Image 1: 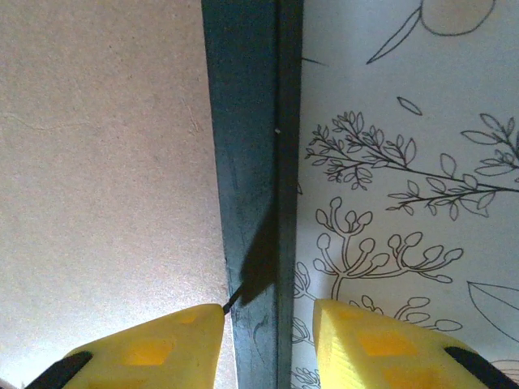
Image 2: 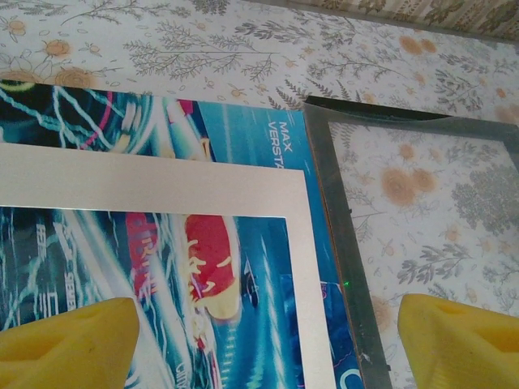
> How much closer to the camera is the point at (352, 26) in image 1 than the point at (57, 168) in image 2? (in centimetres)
17.5 cm
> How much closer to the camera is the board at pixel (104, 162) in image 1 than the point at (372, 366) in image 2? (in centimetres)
14.2 cm
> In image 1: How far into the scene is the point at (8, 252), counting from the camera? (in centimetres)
16.7 cm
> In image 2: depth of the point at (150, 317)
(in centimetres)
21.5 cm
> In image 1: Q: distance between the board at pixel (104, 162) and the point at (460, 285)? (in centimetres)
11.1 cm
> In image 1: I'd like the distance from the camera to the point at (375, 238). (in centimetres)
8.0 cm
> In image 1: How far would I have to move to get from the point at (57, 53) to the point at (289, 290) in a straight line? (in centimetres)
9.9 cm
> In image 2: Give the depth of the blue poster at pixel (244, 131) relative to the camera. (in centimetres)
30.6 cm
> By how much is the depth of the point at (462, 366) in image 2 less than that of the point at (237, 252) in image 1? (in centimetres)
2.8 cm
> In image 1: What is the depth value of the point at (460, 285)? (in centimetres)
7.6 cm
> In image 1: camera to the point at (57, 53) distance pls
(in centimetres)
9.3 cm
